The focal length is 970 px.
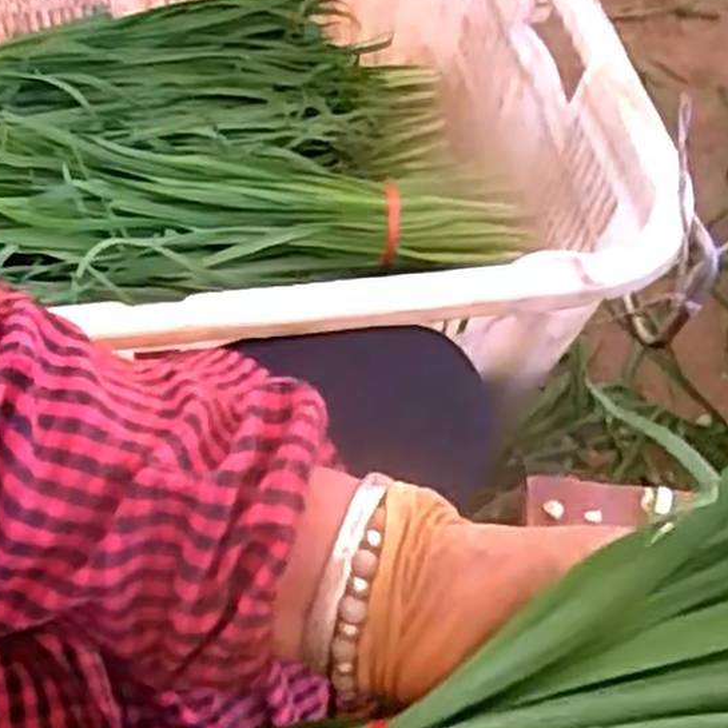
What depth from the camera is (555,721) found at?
28.4 centimetres

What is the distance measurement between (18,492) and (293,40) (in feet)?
2.346

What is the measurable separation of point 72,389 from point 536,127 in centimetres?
59.4

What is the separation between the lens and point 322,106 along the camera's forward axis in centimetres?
88.9

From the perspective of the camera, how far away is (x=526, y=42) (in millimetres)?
817

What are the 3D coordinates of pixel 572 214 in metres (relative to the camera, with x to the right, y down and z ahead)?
(0.156, -0.119, 0.767)

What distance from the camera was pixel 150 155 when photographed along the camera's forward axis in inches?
30.91

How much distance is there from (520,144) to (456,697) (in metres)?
0.638

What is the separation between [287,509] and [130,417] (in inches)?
2.65

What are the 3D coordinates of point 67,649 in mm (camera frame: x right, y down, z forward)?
(-128, 120, 423)

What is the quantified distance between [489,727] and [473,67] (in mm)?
761

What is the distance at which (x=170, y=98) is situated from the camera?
0.867 meters

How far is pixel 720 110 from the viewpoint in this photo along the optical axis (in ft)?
3.899

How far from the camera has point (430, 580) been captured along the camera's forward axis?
0.325 m

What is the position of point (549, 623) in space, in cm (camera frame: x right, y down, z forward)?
(4.9, 6.9, 29.7)

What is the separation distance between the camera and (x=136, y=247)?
2.329 ft

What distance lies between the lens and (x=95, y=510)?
1.055 ft

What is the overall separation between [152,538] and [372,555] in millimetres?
71
